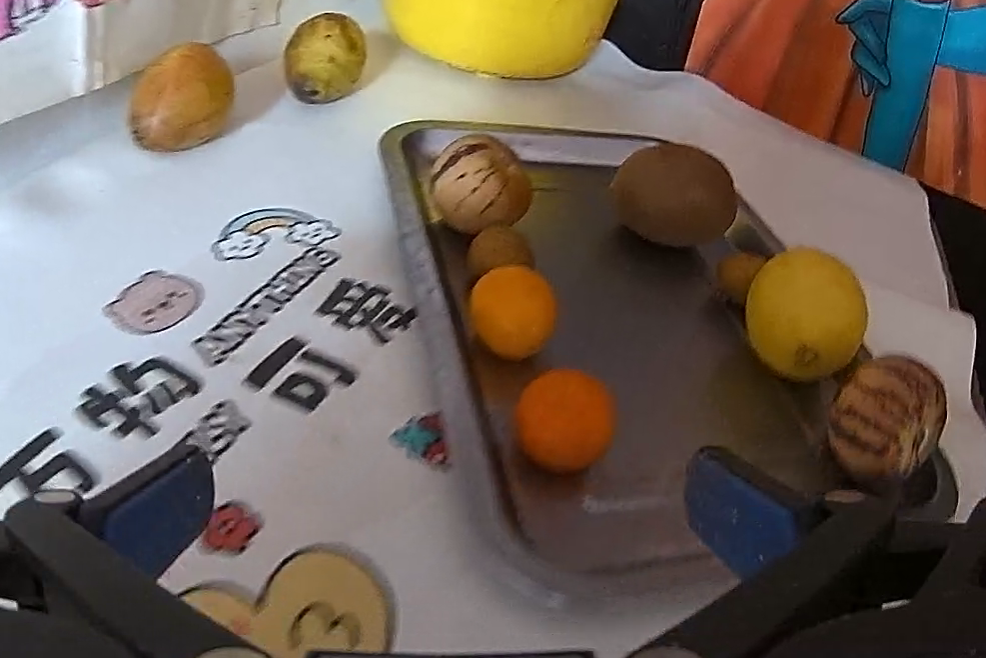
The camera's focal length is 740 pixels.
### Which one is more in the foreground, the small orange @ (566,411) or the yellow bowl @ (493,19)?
The small orange.

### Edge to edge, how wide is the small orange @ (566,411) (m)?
0.034 m.

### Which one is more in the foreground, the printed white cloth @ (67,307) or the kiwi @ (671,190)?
The printed white cloth.

